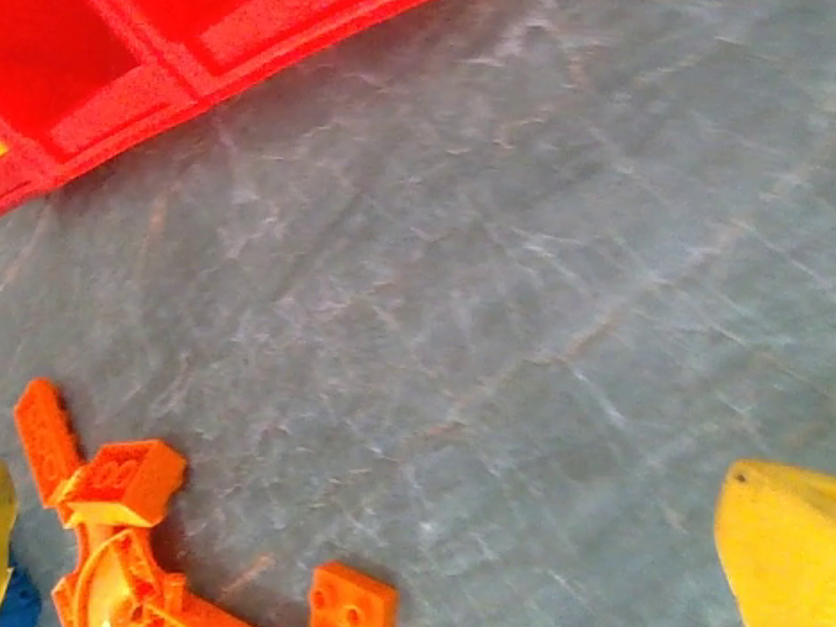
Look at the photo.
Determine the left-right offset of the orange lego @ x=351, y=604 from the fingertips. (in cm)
left: 0.5

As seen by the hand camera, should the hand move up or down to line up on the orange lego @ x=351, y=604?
down

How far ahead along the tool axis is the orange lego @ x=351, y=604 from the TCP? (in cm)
8.9

